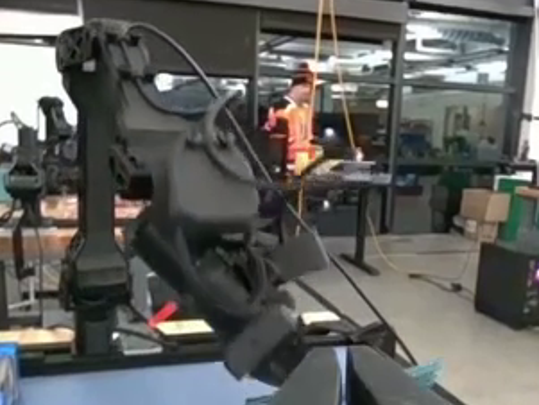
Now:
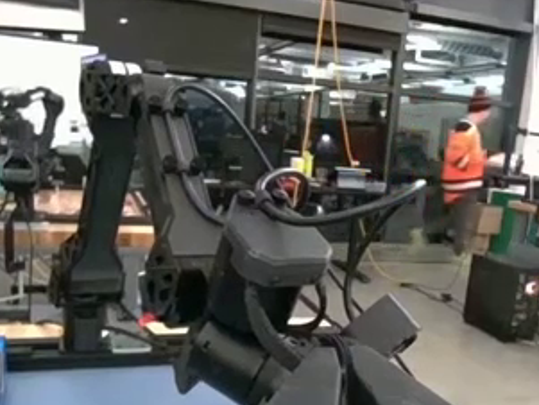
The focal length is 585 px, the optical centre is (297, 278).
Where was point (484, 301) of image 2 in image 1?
[494, 289]
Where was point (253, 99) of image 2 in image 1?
[255, 96]
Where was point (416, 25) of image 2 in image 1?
[415, 15]
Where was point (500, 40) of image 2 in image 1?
[501, 25]
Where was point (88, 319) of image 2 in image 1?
[99, 322]
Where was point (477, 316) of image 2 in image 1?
[488, 304]
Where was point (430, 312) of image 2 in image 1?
[441, 303]
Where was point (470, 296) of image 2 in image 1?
[480, 285]
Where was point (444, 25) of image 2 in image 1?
[444, 13]
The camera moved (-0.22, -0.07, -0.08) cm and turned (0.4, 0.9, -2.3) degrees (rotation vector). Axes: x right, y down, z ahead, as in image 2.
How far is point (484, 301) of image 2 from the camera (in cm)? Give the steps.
Same point in image 1: (494, 289)
Lens distortion: small
Without the rotation = (494, 289) rotated by (-0.4, -0.9, 2.3) degrees = (483, 301)
Parallax in x = 483 - 484 = -1 px, too small to triangulate
Estimated depth: about 362.5 cm
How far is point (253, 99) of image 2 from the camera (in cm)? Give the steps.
Same point in image 1: (255, 96)
Lens distortion: small
Without the rotation = (255, 96) rotated by (-0.4, -0.9, 2.3) degrees = (253, 99)
Parallax in x = 253 - 253 = 0 px, too small to triangulate
Estimated depth: about 453.1 cm
